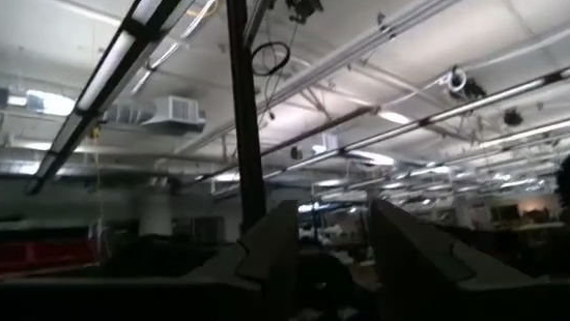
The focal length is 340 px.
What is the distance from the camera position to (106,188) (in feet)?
14.352

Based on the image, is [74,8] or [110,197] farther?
[110,197]

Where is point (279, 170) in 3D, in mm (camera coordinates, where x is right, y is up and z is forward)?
(-72, -131, 4546)

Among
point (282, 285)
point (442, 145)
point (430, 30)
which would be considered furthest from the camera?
point (442, 145)

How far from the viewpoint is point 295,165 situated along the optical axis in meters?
4.553

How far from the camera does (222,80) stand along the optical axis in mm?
3194

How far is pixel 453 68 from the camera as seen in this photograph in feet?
10.686

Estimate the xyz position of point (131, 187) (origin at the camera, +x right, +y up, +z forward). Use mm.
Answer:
(-1966, -351, 4411)

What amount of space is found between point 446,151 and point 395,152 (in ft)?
2.222

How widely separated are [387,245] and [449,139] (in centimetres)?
492.7

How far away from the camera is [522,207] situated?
389.2cm

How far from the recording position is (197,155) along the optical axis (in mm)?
4595

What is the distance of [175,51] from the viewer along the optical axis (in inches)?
111.18

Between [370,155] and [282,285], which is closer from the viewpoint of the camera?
[282,285]

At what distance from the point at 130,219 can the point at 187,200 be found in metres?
0.706

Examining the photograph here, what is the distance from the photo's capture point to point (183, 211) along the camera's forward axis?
4.369 m

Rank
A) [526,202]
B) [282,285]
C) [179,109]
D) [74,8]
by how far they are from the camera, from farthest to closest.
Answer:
[526,202] → [179,109] → [74,8] → [282,285]

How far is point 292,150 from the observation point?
15.140 ft

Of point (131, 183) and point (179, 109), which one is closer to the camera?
point (179, 109)

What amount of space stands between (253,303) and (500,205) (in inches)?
188.90

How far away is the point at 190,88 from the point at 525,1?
116.69 inches

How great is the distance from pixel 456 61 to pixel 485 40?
331 millimetres

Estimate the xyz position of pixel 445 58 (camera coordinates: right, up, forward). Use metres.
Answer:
(1.534, 0.979, 3.104)
